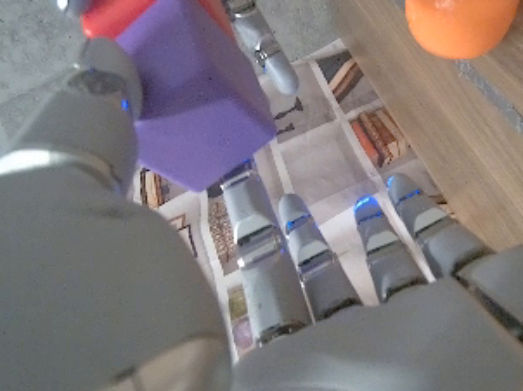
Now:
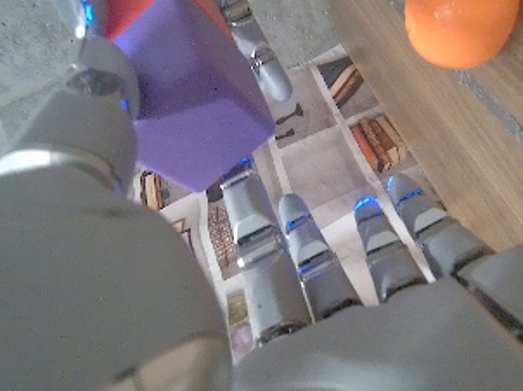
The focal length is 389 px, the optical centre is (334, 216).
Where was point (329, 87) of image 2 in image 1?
[329, 81]
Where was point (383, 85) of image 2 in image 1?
[383, 79]
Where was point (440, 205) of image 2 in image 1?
[440, 198]
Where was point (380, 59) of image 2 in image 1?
[379, 52]
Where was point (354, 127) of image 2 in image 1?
[353, 121]
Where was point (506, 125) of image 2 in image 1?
[507, 116]
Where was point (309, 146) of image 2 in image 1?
[308, 140]
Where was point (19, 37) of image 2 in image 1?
[17, 33]
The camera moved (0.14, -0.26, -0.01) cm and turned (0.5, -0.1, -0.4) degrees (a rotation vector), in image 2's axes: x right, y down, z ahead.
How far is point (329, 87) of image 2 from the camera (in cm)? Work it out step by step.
Same point in image 1: (329, 81)
Lens distortion: small, but non-square pixels can throw off triangulation
Depth by eye ~ 85.1 cm
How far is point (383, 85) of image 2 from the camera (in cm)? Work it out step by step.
Same point in image 1: (383, 79)
Lens distortion: small, but non-square pixels can throw off triangulation
Depth by eye ~ 67.5 cm
